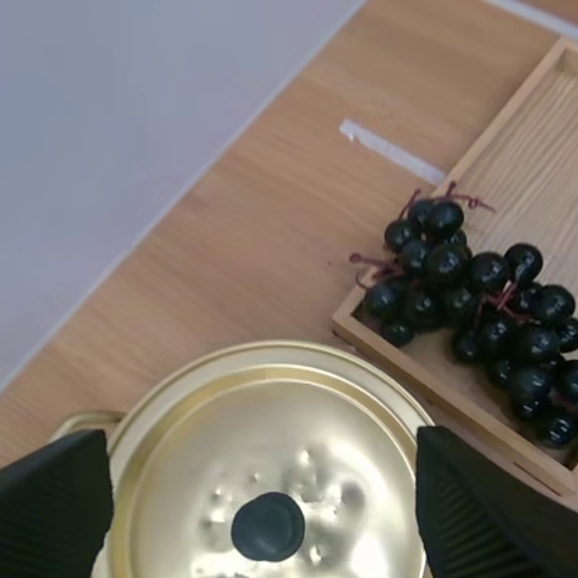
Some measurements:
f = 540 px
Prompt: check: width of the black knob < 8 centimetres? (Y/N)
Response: Y

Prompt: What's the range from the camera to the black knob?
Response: 21.1 centimetres

